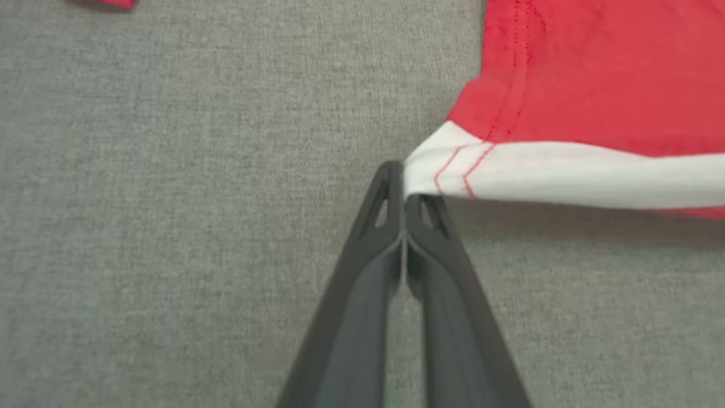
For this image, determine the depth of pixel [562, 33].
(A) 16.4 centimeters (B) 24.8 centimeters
(A) 16.4 centimeters
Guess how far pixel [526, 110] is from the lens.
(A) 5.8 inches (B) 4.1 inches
(A) 5.8 inches
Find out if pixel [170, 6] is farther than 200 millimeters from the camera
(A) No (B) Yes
(A) No
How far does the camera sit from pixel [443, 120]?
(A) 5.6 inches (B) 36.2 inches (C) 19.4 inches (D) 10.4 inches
(A) 5.6 inches
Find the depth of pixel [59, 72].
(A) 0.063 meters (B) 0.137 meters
(B) 0.137 meters
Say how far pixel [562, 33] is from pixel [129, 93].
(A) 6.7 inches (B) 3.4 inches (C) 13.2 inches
(A) 6.7 inches
